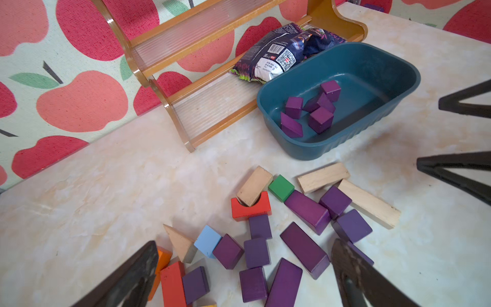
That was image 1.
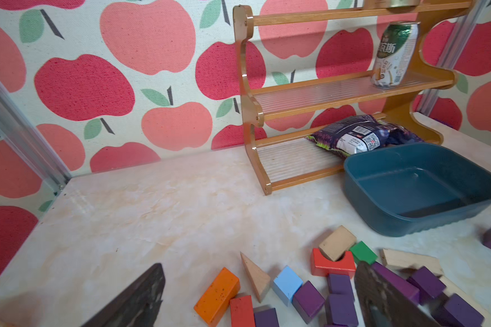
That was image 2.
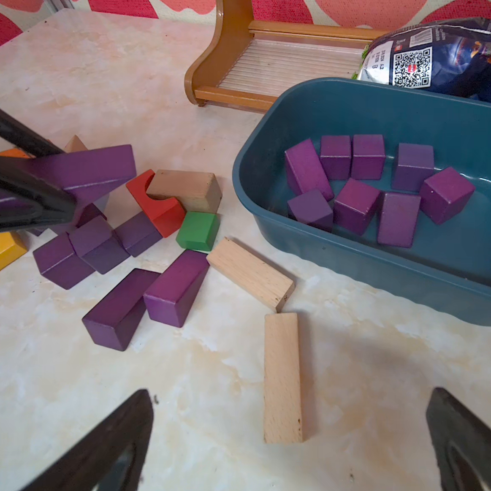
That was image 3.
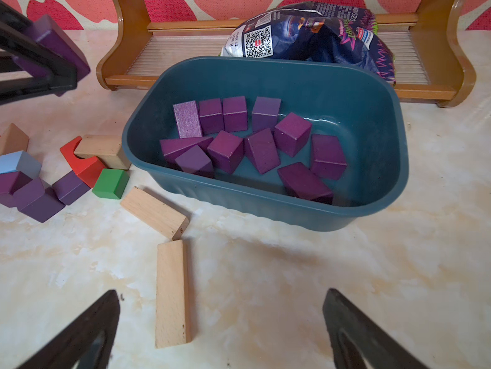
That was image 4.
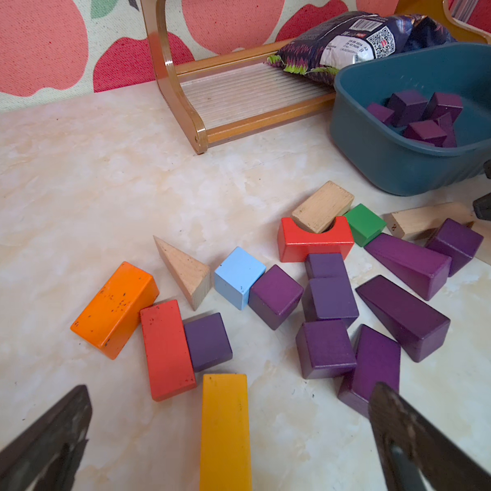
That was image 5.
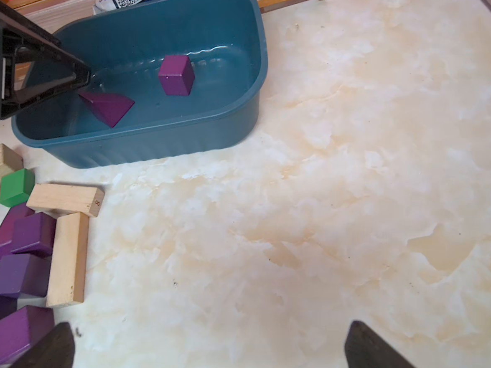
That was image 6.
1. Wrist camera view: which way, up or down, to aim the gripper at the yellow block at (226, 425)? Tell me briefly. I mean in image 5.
The gripper should go down.
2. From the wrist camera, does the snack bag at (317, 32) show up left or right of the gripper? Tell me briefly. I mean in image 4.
Right.
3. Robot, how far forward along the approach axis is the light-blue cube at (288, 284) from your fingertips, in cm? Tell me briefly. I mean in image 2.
Approx. 9.5 centimetres.
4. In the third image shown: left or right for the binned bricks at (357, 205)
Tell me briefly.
Right, that's it.
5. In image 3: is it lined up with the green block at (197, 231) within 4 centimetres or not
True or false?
False
